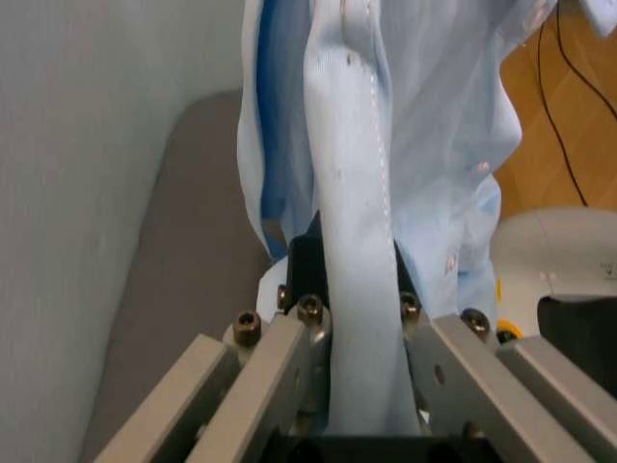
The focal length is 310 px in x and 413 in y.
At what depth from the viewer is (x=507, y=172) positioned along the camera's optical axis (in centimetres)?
100.3

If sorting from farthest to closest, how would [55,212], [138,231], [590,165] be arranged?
[590,165] → [138,231] → [55,212]

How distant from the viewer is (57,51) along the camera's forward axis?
1.423 ft

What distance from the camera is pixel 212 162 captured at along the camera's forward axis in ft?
2.08

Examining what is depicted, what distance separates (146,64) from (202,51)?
0.361ft

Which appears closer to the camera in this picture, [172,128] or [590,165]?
[172,128]

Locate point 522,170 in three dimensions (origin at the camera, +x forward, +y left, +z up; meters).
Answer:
(1.000, -0.699, 0.146)

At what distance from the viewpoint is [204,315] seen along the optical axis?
0.51 m

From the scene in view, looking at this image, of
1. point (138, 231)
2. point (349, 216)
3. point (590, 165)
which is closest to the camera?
point (349, 216)

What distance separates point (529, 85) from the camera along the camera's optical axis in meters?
1.15

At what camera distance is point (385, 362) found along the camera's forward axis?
9.6 cm

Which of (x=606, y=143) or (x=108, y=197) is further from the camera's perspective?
(x=606, y=143)

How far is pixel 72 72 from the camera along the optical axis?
1.497 ft

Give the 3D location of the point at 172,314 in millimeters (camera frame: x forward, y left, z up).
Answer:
(517, 221, -105)

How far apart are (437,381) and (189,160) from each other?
2.092 ft

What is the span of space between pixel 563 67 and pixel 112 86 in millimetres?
1483

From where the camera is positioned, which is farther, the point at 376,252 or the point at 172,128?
the point at 172,128

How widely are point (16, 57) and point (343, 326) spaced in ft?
1.64

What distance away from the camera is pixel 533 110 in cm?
109.9

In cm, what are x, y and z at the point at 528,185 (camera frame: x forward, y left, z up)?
(97.5, -70.3, 10.6)

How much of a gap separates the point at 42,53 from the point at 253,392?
52.5 centimetres

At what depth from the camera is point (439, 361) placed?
0.08m

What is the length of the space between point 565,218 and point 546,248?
8.6 centimetres
